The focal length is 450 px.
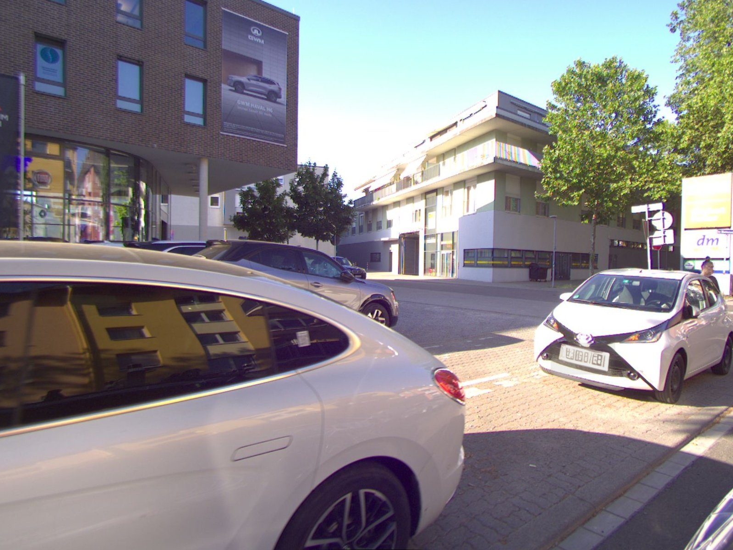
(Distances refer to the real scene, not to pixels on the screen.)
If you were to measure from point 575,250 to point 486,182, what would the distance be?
12.4 metres

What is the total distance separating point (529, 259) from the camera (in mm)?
35558

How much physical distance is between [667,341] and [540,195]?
88.8 feet

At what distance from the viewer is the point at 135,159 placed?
20.8 m

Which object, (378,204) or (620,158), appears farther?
(378,204)

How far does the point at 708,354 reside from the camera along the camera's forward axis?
18.8ft

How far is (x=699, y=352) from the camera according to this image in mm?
5518

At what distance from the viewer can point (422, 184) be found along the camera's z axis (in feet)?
134

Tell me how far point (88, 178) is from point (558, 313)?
1070 inches

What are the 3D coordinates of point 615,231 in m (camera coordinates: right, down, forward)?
(24.91, -4.19, 44.90)

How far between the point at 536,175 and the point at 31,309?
37.8 m

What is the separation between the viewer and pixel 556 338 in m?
5.69

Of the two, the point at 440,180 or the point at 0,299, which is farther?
the point at 440,180

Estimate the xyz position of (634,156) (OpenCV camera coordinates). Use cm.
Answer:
(1643, -696, 2743)

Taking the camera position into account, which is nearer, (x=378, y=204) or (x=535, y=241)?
(x=535, y=241)

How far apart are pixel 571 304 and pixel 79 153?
21.4m

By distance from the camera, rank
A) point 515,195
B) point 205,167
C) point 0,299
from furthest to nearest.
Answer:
point 515,195 → point 205,167 → point 0,299

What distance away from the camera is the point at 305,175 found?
27.4 m

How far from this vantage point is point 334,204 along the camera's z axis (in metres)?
26.3

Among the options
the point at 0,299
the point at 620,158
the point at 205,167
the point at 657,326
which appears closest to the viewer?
the point at 0,299

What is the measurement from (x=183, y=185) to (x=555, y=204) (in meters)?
28.8

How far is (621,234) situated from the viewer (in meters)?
45.8

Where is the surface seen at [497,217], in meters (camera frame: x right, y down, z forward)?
(9.63, -4.06, 33.11)
